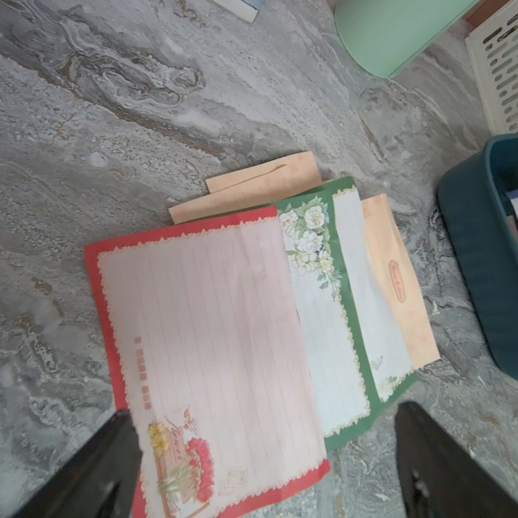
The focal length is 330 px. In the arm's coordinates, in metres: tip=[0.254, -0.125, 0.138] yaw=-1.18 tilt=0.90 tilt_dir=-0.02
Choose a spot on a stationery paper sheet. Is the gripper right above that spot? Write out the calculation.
Stationery paper sheet: pixel (192, 286)
Spot straight below the gripper: (176, 383)
Gap right in the image ~ 0.004 m
Gap up in the image ~ 0.055 m
Image right, in the arm's axes = (cos(yaw), sin(yaw)) = (cos(-1.18), sin(-1.18)) = (0.381, -0.925)
Image up, in the arm's axes = (-sin(yaw), cos(yaw)) = (0.925, 0.381)
Move = gap right * image right + gap up * image up = 0.004 * (0.381, -0.925) + 0.055 * (0.925, 0.381) = (0.052, 0.017) m
Target = tip + move = (0.254, -0.125) + (0.052, 0.017) = (0.306, -0.108) m
Distance to move = sqrt(0.052**2 + 0.017**2) = 0.055 m
Lined up (within 0.02 m)? 0.055 >= 0.02, so no
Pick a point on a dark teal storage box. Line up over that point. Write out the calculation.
Dark teal storage box: pixel (515, 162)
Spot straight below the gripper: (176, 383)
Gap right in the image ~ 0.360 m
Gap up in the image ~ 0.209 m
Image right, in the arm's axes = (cos(yaw), sin(yaw)) = (cos(-1.18), sin(-1.18)) = (0.381, -0.925)
Image up, in the arm's axes = (-sin(yaw), cos(yaw)) = (0.925, 0.381)
Move = gap right * image right + gap up * image up = 0.360 * (0.381, -0.925) + 0.209 * (0.925, 0.381) = (0.330, -0.253) m
Target = tip + move = (0.254, -0.125) + (0.330, -0.253) = (0.584, -0.378) m
Distance to move = sqrt(0.330**2 + (-0.253)**2) = 0.416 m
Lined up before moving (within 0.02 m)? 0.416 >= 0.02, so no
